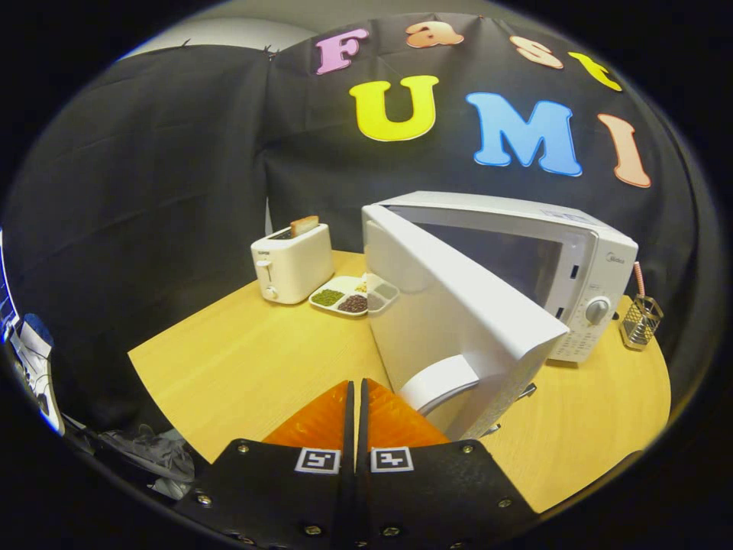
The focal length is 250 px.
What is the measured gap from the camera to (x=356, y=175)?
82.4 centimetres

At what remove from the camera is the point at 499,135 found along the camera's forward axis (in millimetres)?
555

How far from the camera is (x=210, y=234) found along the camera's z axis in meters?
0.845

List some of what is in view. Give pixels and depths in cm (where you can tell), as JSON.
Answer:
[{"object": "white microwave", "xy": [576, 267]}, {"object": "wire holder", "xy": [640, 321]}, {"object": "white toaster", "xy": [292, 263], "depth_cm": 53.6}, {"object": "white divided food tray", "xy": [347, 290], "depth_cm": 60.0}, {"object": "wooden table", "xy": [248, 367], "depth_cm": 37.3}]

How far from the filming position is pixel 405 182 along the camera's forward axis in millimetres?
762

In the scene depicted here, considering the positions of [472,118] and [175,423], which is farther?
[472,118]

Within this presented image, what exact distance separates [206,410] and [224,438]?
0.070 meters

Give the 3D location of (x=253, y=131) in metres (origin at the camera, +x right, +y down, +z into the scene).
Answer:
(-0.499, -0.745, 0.860)

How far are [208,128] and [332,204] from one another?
663 mm

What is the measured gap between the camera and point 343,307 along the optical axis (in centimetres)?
53.2

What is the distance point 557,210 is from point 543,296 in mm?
183

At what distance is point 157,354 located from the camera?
37.8 cm

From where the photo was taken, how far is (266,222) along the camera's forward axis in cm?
109.6

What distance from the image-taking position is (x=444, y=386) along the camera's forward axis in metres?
0.113

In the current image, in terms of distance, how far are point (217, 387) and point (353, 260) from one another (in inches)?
22.86

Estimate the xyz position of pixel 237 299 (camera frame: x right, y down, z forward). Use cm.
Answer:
(-34.6, 7.3, 60.4)

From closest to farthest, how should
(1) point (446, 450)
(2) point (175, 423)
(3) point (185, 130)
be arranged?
1. (1) point (446, 450)
2. (2) point (175, 423)
3. (3) point (185, 130)

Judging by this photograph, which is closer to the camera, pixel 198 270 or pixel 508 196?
pixel 508 196
